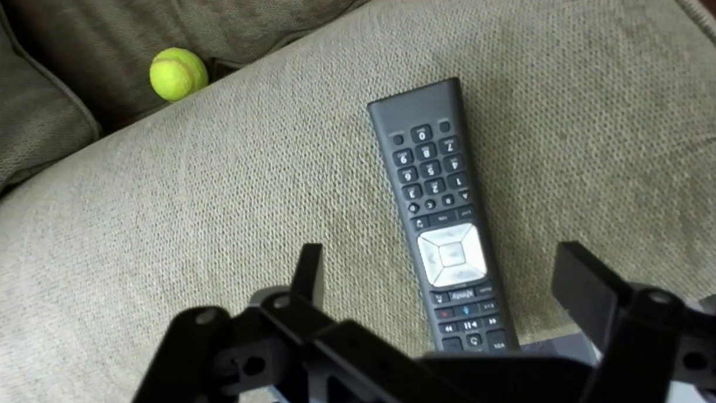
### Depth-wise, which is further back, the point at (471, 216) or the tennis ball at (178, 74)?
The tennis ball at (178, 74).

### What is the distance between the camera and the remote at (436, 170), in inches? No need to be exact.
9 inches.

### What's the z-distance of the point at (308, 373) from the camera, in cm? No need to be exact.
10 centimeters.

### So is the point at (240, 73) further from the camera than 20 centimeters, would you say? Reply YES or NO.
YES.

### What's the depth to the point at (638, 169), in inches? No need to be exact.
9 inches.

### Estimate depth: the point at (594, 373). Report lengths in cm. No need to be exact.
8 centimeters.

